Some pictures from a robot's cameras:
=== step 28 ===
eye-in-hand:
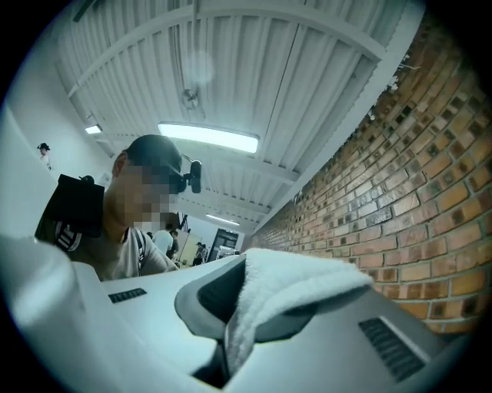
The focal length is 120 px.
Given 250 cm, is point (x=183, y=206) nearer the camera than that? Nope.
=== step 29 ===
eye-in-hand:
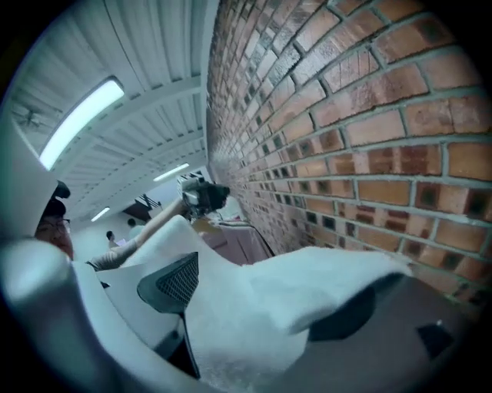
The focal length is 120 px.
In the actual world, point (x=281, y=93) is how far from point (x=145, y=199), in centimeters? 646.0 cm.
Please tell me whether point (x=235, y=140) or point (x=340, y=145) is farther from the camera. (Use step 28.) Point (x=235, y=140).
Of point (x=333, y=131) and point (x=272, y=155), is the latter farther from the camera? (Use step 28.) Yep.
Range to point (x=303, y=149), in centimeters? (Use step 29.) 30.6 cm.
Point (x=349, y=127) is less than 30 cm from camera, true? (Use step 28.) Nope.
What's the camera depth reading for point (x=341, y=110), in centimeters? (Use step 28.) 78.2 cm.
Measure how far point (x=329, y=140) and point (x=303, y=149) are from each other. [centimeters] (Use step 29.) 8.9 cm.
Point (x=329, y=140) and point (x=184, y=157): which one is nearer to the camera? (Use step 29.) Point (x=329, y=140).
